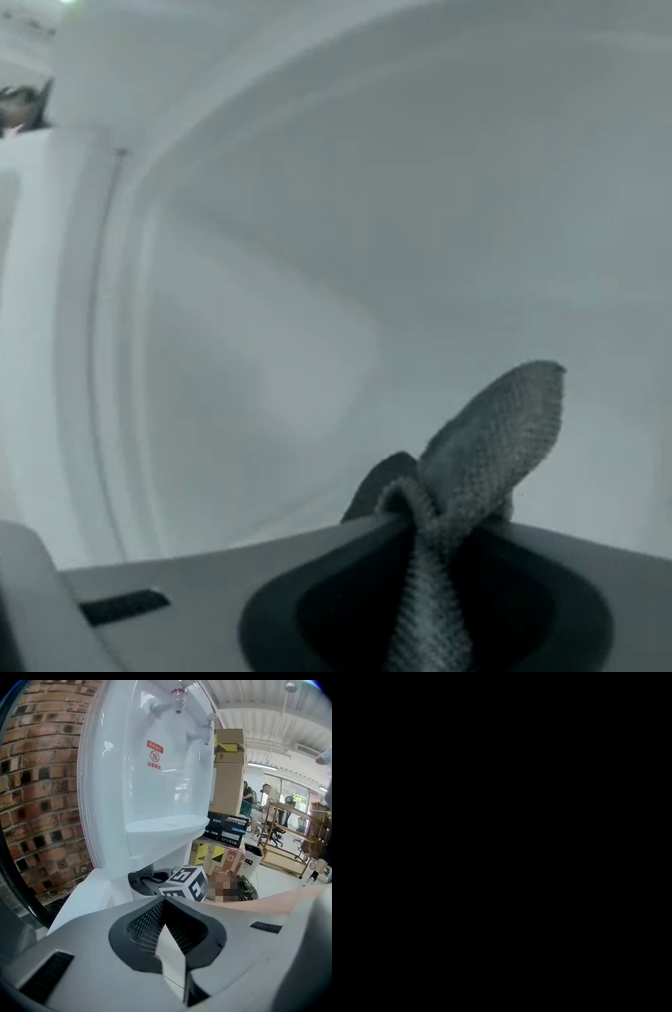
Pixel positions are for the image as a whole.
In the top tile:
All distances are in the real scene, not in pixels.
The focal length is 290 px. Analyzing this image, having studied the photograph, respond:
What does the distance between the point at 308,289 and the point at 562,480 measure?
0.217 metres

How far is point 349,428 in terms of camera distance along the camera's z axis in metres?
0.209

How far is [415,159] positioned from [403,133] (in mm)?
23

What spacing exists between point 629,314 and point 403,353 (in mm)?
147

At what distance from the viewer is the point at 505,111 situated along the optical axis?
14.5 cm

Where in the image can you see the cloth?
(489, 428)

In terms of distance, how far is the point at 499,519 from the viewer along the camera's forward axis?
73 millimetres

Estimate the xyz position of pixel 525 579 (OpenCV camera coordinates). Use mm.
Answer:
(41, 59, 46)

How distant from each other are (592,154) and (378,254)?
0.150 metres

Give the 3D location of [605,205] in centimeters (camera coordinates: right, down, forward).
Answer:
(14.6, -8.3, 11.7)

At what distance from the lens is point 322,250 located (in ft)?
0.694

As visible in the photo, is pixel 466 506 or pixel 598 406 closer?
pixel 466 506

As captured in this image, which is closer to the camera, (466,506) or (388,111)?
(466,506)

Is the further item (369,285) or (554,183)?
(369,285)

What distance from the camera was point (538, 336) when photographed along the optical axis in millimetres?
147

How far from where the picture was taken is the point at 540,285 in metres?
0.145

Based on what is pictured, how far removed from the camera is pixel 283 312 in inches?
9.07

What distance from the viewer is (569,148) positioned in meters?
0.124
